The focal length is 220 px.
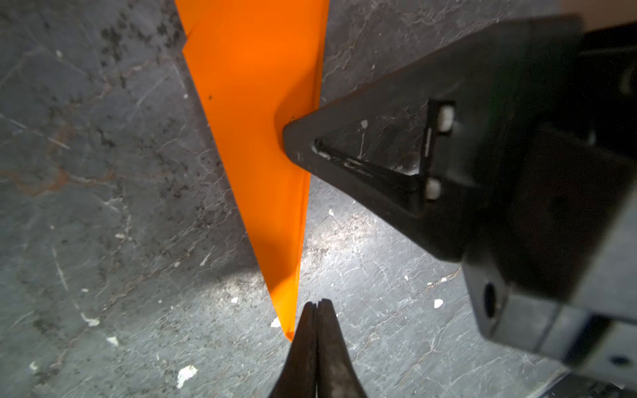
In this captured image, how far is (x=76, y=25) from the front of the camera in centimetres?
8.0

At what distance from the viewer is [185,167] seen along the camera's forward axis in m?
0.099

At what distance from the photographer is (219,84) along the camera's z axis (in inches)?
3.67

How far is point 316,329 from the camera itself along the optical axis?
0.082 meters

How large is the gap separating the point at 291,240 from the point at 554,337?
3.70 inches

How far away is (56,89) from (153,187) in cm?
4.5

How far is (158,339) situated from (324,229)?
96 mm

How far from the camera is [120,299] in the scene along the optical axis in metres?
0.101

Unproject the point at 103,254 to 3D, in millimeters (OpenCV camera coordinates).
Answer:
(-93, 27, 96)

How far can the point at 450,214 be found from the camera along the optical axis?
0.233ft

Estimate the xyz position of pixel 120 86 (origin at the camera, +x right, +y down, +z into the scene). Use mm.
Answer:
(-78, -37, 87)

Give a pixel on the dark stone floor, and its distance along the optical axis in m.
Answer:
(103, 172), 0.091 m

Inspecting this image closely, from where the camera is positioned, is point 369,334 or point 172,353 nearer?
point 172,353

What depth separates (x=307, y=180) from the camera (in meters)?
0.112

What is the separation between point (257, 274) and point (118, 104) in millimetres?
92

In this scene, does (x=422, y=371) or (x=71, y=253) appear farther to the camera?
(x=422, y=371)

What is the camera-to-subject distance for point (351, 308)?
0.451 feet

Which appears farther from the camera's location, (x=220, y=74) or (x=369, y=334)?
(x=369, y=334)
